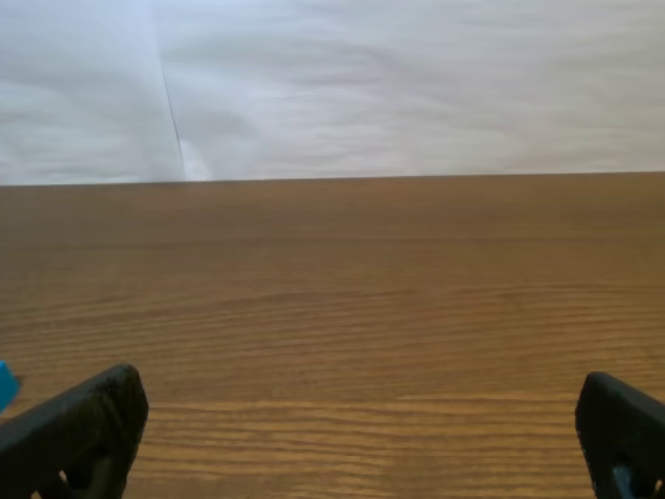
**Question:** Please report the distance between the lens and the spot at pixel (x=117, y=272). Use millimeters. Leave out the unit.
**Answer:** 461

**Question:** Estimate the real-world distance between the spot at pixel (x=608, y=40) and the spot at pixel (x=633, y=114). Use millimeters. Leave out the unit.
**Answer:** 109

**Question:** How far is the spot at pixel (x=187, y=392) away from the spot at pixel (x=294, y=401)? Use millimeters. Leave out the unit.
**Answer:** 77

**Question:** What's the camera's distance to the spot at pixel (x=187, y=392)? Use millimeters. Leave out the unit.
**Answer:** 326

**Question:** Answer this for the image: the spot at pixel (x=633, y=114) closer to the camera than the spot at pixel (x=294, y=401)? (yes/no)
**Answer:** no

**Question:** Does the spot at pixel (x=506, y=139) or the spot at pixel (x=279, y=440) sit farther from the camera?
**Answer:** spot at pixel (x=506, y=139)

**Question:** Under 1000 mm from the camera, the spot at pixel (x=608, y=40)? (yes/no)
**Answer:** yes

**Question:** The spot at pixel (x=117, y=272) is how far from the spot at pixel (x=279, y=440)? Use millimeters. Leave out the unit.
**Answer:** 268

